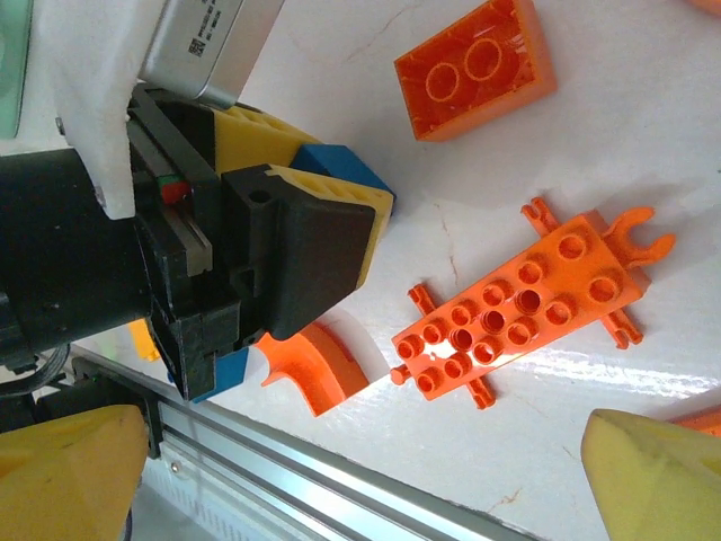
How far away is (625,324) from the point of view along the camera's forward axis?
150 millimetres

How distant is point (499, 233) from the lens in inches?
6.94

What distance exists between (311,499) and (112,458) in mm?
242

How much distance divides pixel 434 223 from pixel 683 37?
10.2cm

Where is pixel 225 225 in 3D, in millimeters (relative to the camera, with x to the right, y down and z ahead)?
(-39, -13, 130)

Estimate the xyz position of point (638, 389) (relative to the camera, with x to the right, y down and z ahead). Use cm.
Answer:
(9.9, 4.2, 15.5)

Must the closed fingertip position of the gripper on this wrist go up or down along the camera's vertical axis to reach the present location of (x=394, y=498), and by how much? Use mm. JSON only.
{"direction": "down", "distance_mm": 92}

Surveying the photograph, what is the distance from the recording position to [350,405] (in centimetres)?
25.0

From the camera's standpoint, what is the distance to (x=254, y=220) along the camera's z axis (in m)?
0.12

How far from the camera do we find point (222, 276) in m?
0.13

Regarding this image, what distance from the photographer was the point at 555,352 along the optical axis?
0.17 meters

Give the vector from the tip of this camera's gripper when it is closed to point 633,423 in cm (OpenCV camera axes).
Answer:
(5.0, -0.5, -1.2)

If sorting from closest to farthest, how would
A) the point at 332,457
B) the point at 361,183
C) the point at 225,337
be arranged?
1. the point at 225,337
2. the point at 361,183
3. the point at 332,457

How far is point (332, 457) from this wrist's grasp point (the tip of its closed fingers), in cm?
19.5

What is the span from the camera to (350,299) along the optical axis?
23.5 centimetres

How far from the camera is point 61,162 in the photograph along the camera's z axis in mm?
120

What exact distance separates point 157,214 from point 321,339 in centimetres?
14.0

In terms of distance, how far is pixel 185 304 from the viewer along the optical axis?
11.6cm

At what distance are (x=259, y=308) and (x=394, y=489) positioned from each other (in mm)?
148

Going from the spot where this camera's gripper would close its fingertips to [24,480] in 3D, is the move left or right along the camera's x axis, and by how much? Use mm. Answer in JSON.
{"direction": "left", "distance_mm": 49}

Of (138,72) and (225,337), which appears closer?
(138,72)

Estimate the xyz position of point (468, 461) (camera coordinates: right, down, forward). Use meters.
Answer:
(0.051, 0.089, 0.206)

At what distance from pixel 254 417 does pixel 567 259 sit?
0.826 feet

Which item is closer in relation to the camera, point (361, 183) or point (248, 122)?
point (248, 122)

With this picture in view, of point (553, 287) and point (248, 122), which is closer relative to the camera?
point (553, 287)

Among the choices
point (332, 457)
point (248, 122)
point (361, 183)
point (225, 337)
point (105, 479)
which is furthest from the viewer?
point (332, 457)

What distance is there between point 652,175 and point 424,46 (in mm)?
88
